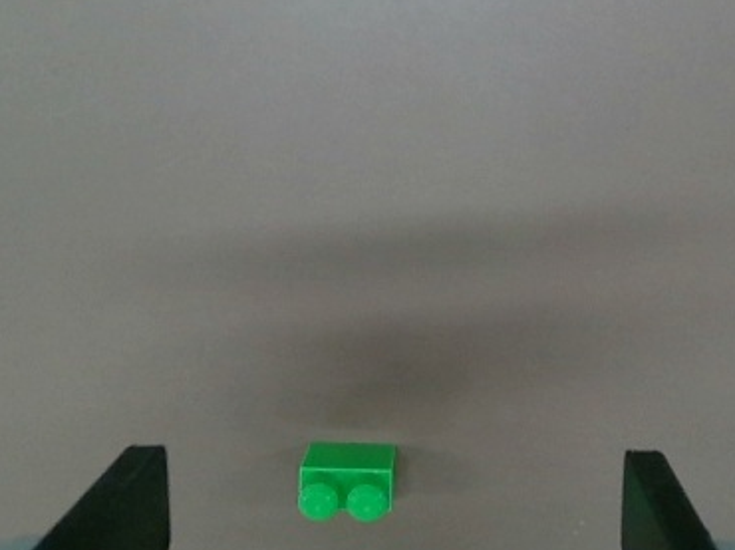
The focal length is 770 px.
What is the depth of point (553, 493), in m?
0.56
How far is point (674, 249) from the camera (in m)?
0.54
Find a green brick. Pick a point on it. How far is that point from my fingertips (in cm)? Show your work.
Where the fingertips would meet: pixel (398, 466), depth ≈ 16.4 cm
Green brick: pixel (346, 475), depth ≈ 51.9 cm
Forward = object depth − fingertip depth = 51.9 − 16.4 = 35.5 cm
Right of the fingertips ≈ -5.8 cm
Down from the fingertips ≈ 14.1 cm
Straight-line distance = √(forward² + right² + down²) = √(35.5² + (-5.8)² + 14.1²) = 38.6 cm
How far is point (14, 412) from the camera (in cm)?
54.9
